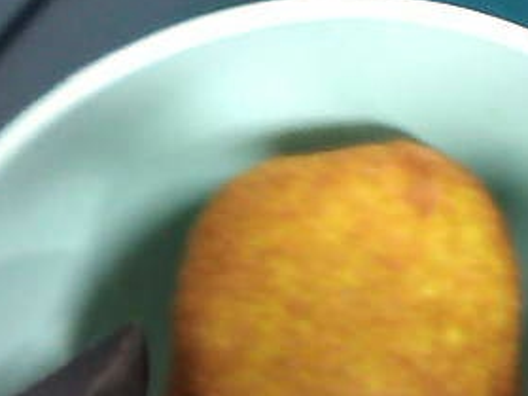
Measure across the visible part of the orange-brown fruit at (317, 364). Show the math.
Real span ~ 5.0 cm
Edge pixels: (170, 362), (518, 368)
Span in the image = sqrt((518 - 170)**2 + (368 - 362)**2) = 348 px
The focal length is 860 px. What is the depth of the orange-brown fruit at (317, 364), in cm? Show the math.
Depth = focal length * real span / span in the image = 860 * 5.0 / 348 = 12.4 cm
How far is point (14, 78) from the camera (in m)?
0.166
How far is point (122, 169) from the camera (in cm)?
12.7
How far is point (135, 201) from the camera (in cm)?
13.4
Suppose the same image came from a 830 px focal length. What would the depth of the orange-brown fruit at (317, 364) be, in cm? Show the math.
Depth = focal length * real span / span in the image = 830 * 5.0 / 348 = 11.9 cm
